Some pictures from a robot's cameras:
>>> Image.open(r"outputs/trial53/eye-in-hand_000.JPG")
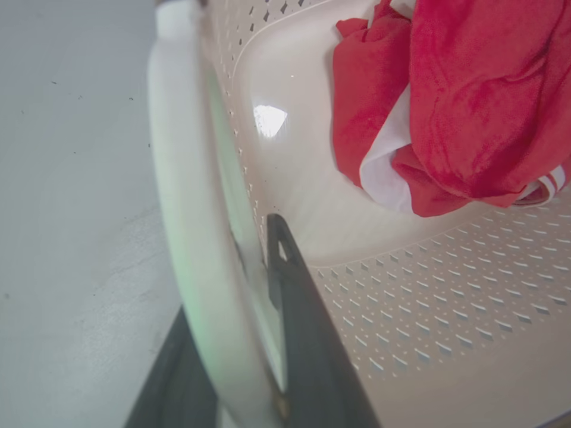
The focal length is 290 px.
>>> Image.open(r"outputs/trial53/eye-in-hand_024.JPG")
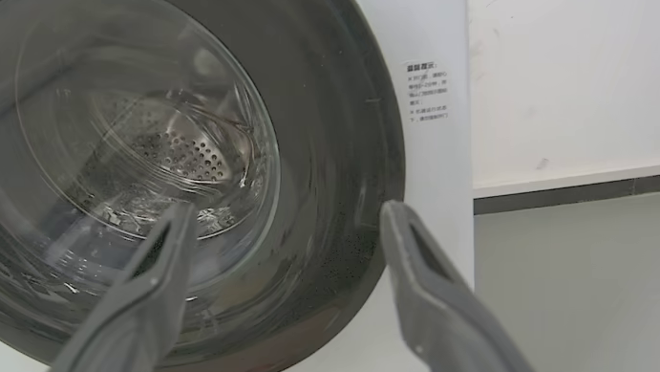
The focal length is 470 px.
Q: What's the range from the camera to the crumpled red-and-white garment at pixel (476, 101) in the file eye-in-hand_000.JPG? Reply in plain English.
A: Measured from the camera, the crumpled red-and-white garment at pixel (476, 101) in the file eye-in-hand_000.JPG is 180 mm away.
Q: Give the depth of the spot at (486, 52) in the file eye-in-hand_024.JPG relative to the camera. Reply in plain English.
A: From the lens, the spot at (486, 52) in the file eye-in-hand_024.JPG is about 850 mm away.
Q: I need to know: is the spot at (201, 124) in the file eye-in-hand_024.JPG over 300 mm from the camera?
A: yes
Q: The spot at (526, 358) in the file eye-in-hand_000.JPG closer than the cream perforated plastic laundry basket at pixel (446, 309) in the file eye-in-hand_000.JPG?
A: yes
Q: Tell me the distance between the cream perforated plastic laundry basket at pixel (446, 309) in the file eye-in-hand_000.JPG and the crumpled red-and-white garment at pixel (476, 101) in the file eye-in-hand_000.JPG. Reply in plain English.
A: The cream perforated plastic laundry basket at pixel (446, 309) in the file eye-in-hand_000.JPG and the crumpled red-and-white garment at pixel (476, 101) in the file eye-in-hand_000.JPG sit about 132 mm from each other.
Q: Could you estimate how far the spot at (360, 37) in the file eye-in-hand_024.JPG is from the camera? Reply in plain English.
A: Seen from the camera, the spot at (360, 37) in the file eye-in-hand_024.JPG lies at a depth of 308 mm.
